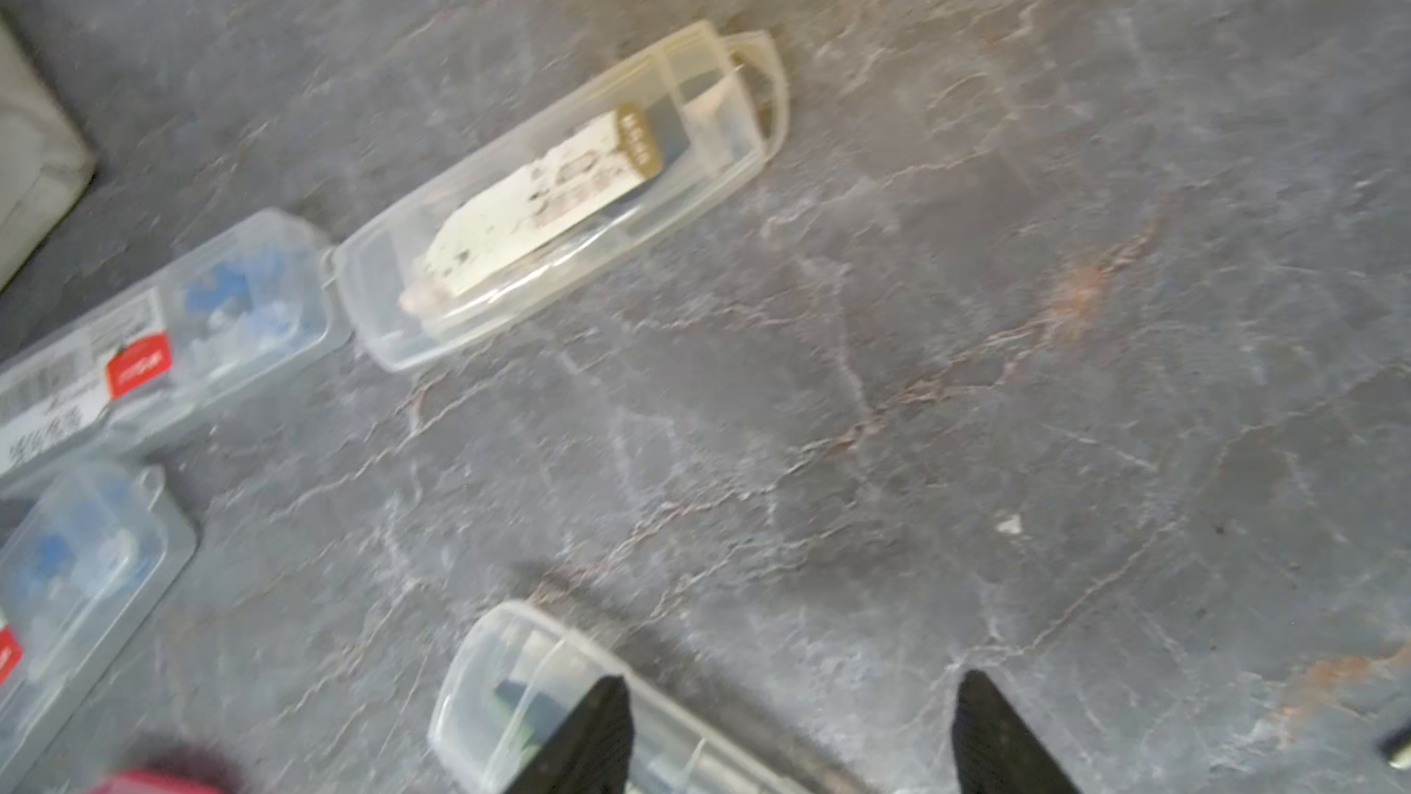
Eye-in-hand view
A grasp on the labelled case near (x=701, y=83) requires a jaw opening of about 50mm.
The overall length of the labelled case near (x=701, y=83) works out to 144mm.
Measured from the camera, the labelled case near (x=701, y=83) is 153mm away.
